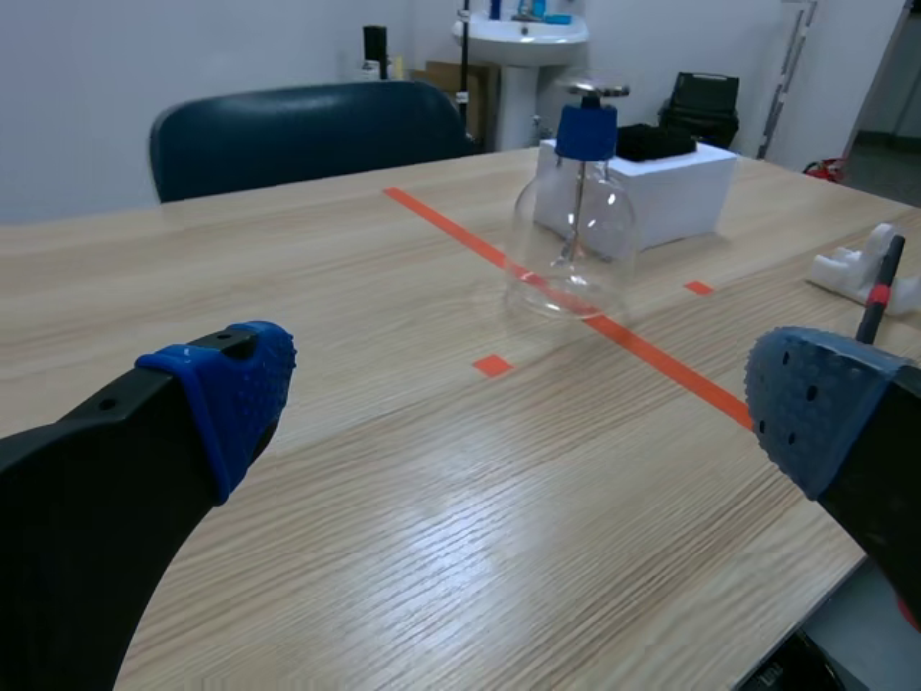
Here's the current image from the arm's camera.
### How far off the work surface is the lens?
The camera is at 21.7 cm.

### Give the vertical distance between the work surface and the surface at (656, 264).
Its height is 0.0 cm.

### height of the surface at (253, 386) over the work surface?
Its height is 15.1 cm.

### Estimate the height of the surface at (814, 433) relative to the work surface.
Its height is 15.6 cm.

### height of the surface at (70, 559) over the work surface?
Its height is 15.8 cm.

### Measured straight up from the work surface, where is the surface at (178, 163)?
It's 2.2 cm up.

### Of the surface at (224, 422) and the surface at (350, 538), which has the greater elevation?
The surface at (224, 422) is higher.

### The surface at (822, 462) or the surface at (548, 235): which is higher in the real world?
It's the surface at (822, 462).

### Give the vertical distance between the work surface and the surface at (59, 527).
It's 16.2 cm up.

